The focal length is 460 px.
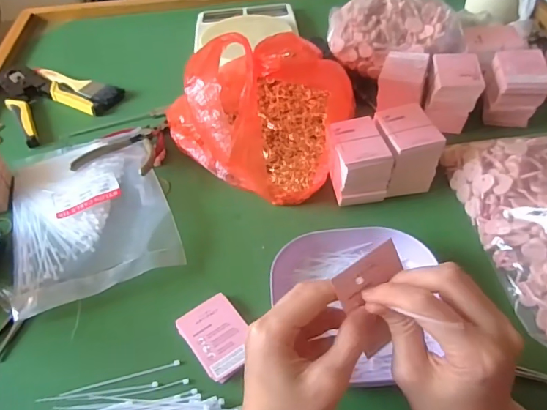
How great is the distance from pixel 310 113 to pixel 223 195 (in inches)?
6.32

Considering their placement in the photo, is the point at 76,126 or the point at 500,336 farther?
the point at 76,126

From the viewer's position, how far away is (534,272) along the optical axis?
0.416 m

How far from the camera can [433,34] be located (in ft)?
1.858

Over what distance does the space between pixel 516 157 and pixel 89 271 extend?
1.379 ft

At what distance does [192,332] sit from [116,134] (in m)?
0.299

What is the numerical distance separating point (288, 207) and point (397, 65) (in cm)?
21.6

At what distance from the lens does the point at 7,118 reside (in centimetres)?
62.8

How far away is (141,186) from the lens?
1.618ft

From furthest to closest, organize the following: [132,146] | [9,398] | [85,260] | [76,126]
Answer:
[76,126] → [132,146] → [85,260] → [9,398]

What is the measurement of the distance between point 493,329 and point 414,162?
25.0 centimetres

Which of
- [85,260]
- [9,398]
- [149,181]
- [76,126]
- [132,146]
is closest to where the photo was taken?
[9,398]

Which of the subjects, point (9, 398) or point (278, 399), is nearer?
point (278, 399)

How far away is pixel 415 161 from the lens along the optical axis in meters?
0.467

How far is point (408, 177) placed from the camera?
479 mm

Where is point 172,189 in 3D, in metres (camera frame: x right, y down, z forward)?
(-0.115, -0.018, 0.523)

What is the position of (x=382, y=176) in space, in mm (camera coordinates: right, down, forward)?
(109, -28, 467)

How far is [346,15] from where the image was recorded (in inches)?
23.93

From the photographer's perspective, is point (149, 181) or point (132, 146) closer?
point (149, 181)

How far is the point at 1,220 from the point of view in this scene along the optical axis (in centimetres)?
50.2

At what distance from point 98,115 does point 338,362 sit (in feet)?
1.679

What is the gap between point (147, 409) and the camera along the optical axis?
1.174ft

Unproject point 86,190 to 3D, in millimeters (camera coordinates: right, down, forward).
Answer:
(-204, -16, 495)
